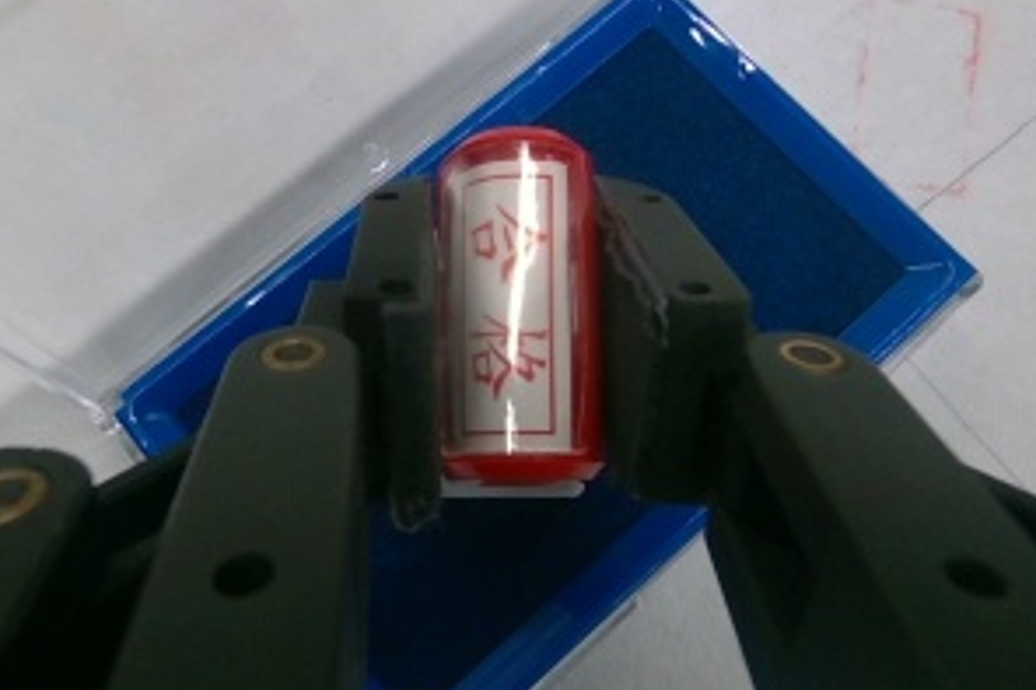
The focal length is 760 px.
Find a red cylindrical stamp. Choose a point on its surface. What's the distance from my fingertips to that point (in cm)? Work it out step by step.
Where the fingertips would meet: pixel (492, 282), depth ≈ 10.8 cm
Red cylindrical stamp: pixel (516, 190), depth ≈ 10.1 cm
Ahead = object depth − fingertip depth = 10.1 − 10.8 = -0.7 cm
Right of the fingertips ≈ 0.3 cm
Down from the fingertips ≈ -1.2 cm
Straight-line distance = √(ahead² + right² + down²) = √((-0.7)² + 0.3² + (-1.2)²) = 1.4 cm
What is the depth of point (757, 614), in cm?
7.5
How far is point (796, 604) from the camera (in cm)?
6.9
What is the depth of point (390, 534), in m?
0.129
